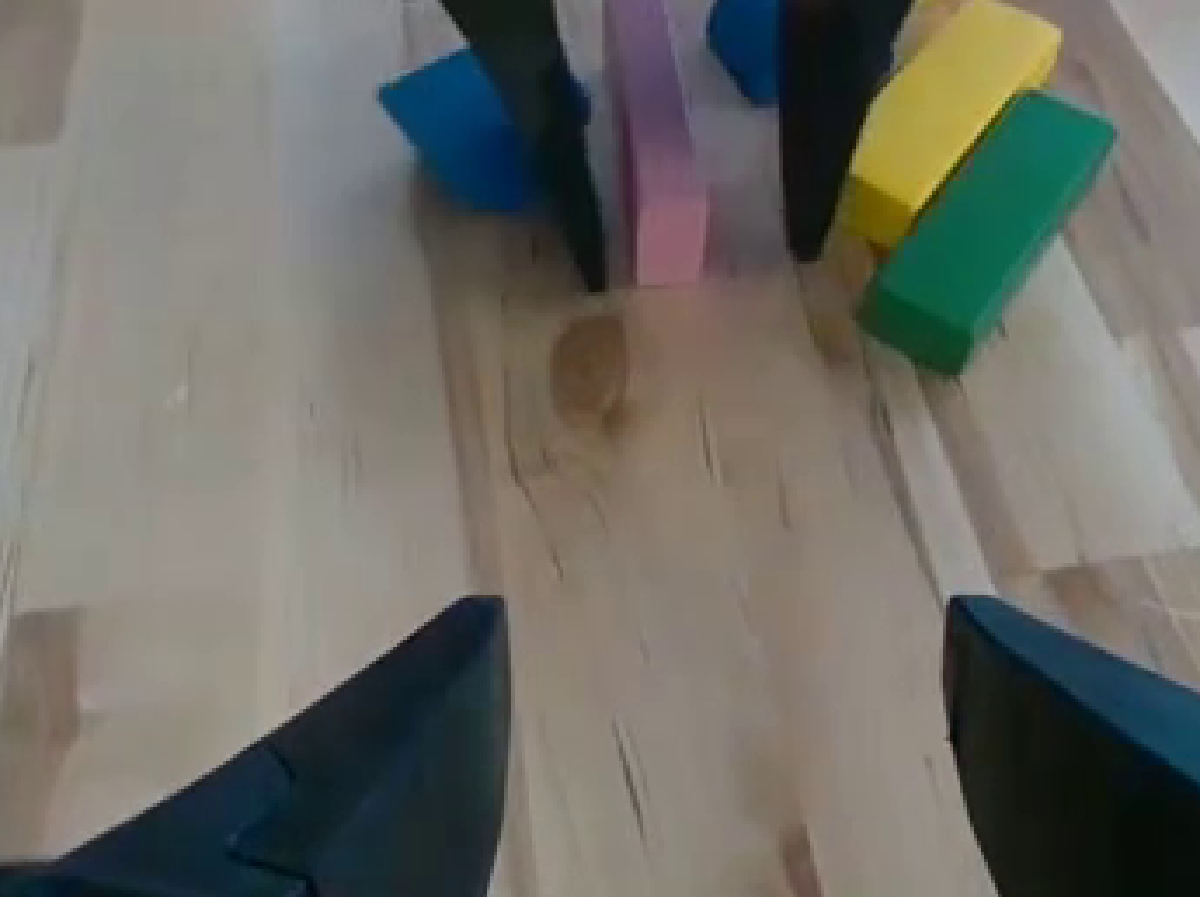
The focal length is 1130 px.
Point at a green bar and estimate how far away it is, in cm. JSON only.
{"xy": [940, 290], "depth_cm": 22.6}
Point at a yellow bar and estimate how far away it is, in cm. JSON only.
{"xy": [986, 57], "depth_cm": 26.4}
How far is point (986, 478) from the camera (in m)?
0.218
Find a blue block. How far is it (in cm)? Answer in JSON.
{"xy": [746, 8], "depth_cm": 27.4}
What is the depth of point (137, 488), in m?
0.216
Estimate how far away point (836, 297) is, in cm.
24.3
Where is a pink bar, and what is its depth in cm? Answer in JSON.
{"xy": [662, 172], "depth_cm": 23.2}
